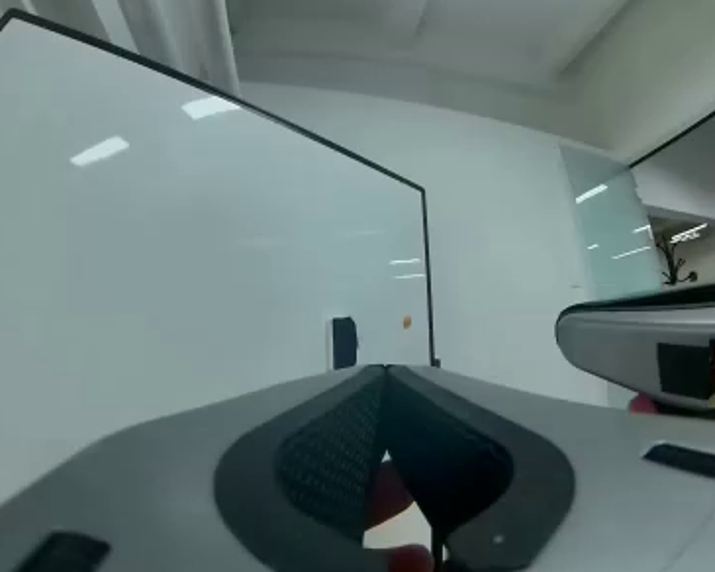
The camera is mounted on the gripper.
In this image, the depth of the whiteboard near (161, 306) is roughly 1.5 feet.
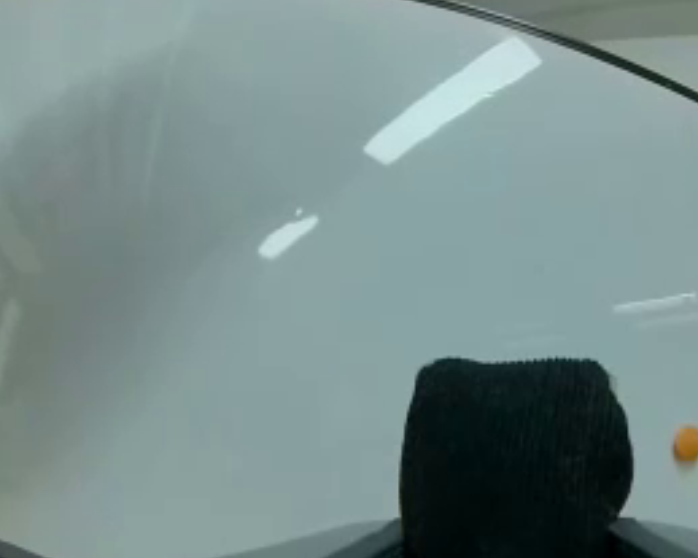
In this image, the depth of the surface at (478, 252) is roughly 1.0 feet.
